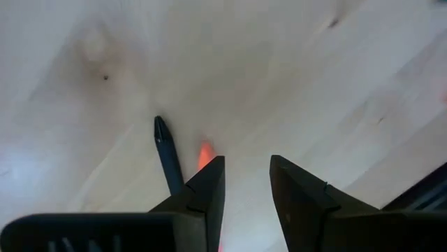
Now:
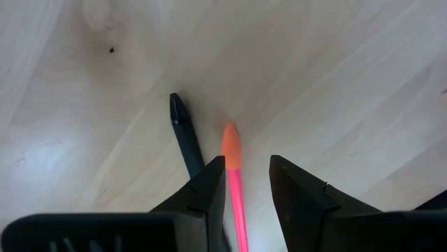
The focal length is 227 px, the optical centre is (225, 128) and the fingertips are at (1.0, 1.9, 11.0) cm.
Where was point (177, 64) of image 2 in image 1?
[162, 92]
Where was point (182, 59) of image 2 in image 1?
[166, 88]
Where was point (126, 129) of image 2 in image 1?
[113, 147]
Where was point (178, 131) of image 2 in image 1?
[160, 148]
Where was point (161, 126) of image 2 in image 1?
[144, 144]
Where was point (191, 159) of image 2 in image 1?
[170, 173]
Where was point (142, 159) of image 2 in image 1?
[125, 174]
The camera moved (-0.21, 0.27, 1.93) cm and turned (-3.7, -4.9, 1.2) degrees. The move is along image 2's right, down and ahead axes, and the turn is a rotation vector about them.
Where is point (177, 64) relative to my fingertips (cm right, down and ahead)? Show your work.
In image 1: (162, 92)
Lens distortion: small
Without the rotation = (162, 92) rotated by (3.7, 4.9, -1.2) degrees = (181, 79)
Parallax in y = 79 − 64 = 15 px
Pixels from centre = 79 − 128 = -49 px
Depth = (focal length × move down − pixels from centre × move ahead) ÷ parallax = (227 × 0.27 − (-49) × 1.93) ÷ 15 = (61.29 − (-94.57)) ÷ 15 = 155.86 ÷ 15 = 10.4 cm
Right of the camera = (x − centre x) × depth ÷ focal length = (177 − 225) × 10.4 ÷ 227 = -2.2 cm
Down from the camera = (y − centre y) × depth ÷ focal length = (64 − 128) × 10.4 ÷ 227 = -2.9 cm
From the fingertips = (right, down, depth) − fingertips = (-2.2, -2.9, 10.4) − (1.0, 1.9, 11.0) = (-3.2, -4.8, -0.6) cm
Between the fingers? no
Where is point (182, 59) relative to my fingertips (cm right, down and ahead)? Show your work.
In image 1: (166, 88)
Lens distortion: small
Without the rotation = (166, 88) rotated by (3.7, 4.9, -1.2) degrees = (185, 75)
Parallax in y = 75 − 59 = 16 px
Pixels from centre = 75 − 128 = -53 px
Depth = (focal length × move down − pixels from centre × move ahead) ÷ parallax = (227 × 0.27 − (-53) × 1.93) ÷ 16 = (61.29 − (-102.29)) ÷ 16 = 163.58 ÷ 16 = 10.2 cm
Right of the camera = (x − centre x) × depth ÷ focal length = (182 − 225) × 10.2 ÷ 227 = -1.9 cm
Down from the camera = (y − centre y) × depth ÷ focal length = (59 − 128) × 10.2 ÷ 227 = -3.1 cm
From the fingertips = (right, down, depth) − fingertips = (-1.9, -3.1, 10.2) − (1.0, 1.9, 11.0) = (-2.9, -5.0, -0.8) cm
Between the fingers? no
